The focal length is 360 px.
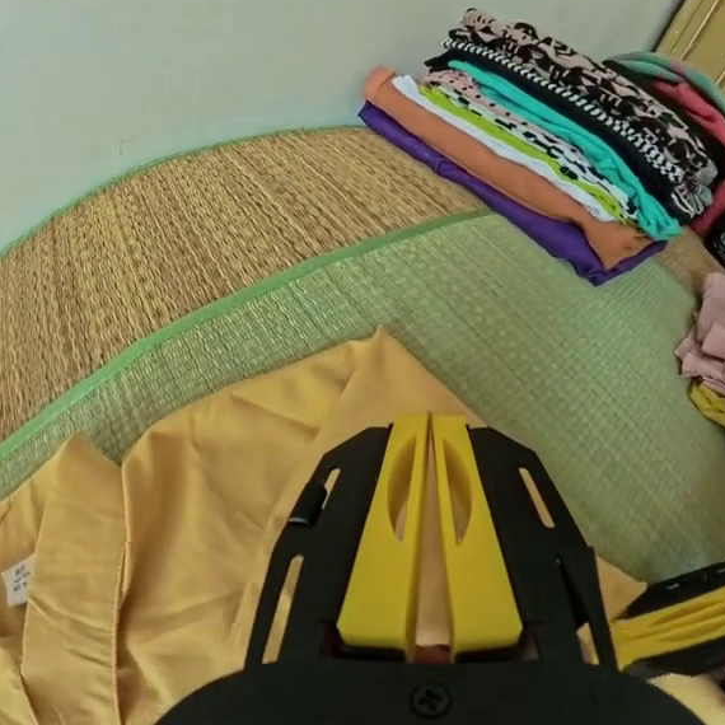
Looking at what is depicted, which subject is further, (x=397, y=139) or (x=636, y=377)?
(x=397, y=139)

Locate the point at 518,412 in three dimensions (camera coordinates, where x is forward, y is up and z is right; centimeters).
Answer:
(27.3, -3.9, 12.8)

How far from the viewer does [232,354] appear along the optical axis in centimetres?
27.2

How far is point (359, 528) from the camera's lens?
0.077m

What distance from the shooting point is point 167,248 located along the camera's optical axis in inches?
13.14

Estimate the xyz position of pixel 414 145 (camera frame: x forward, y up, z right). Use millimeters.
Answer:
(501, 336, 65)

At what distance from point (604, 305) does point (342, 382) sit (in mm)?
351

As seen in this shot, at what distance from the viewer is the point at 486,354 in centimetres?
30.4

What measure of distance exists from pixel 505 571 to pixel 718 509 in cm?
40.0

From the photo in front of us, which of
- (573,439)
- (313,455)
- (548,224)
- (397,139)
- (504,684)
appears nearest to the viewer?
(504,684)

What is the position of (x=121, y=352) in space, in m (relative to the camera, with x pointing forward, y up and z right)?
(0.265, 0.015, -0.199)

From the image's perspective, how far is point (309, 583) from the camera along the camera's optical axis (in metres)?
0.066

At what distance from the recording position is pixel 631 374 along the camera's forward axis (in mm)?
321

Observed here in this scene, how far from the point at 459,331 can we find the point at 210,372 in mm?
211

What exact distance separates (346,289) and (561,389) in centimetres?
21.7

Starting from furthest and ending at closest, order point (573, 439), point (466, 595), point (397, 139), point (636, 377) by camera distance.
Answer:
point (397, 139), point (636, 377), point (573, 439), point (466, 595)

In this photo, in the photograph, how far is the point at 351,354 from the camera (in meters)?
0.267

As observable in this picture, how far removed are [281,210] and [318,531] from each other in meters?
0.379

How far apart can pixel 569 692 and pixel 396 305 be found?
30.6 centimetres

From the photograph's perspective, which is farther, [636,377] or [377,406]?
[636,377]

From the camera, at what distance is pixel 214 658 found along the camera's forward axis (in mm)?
142

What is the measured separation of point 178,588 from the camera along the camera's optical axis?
0.528 ft

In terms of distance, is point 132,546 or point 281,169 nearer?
point 132,546
